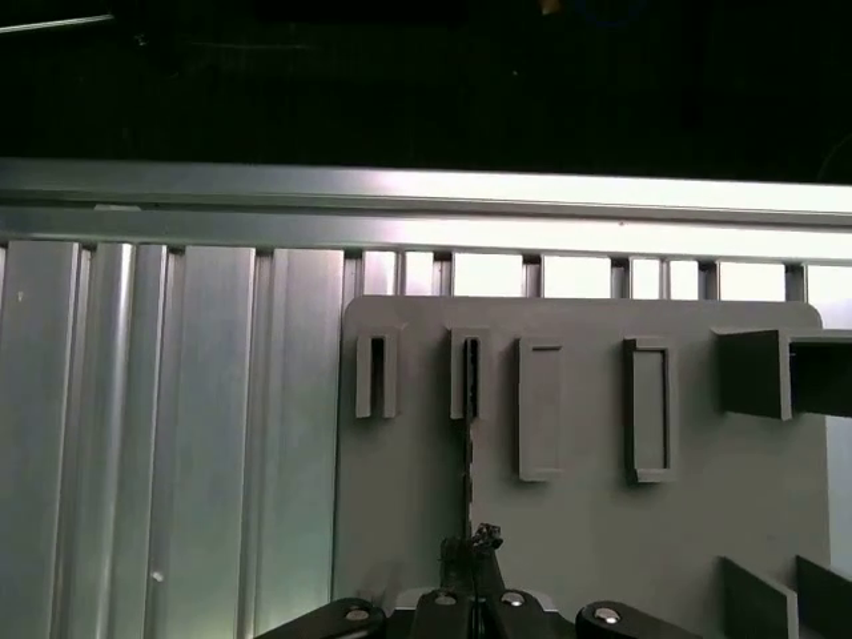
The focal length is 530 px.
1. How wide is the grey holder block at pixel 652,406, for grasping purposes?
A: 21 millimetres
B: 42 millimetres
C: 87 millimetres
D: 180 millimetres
A
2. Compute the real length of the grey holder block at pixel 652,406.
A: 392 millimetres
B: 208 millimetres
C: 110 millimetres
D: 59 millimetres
D
